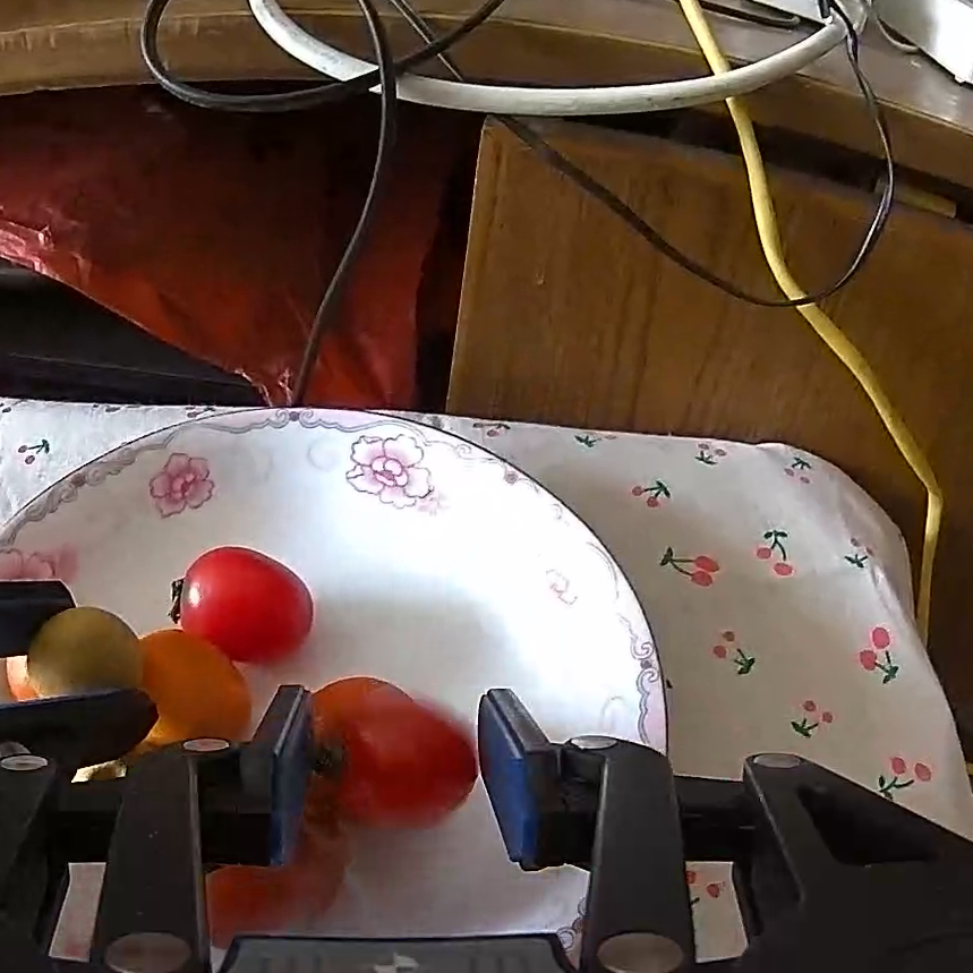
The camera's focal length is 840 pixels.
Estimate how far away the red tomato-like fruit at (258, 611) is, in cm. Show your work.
Physical span ≈ 3.4 cm
Opposite edges: (188, 569), (304, 640)
Span in the image = √((304 - 188)² + (640 - 569)²) = 136 px
Depth = focal length · physical span / span in the image = 840 · 3.4 / 136 = 21.0 cm
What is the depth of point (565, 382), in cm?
28.1
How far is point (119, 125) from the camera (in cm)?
33.2
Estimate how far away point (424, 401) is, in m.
0.399
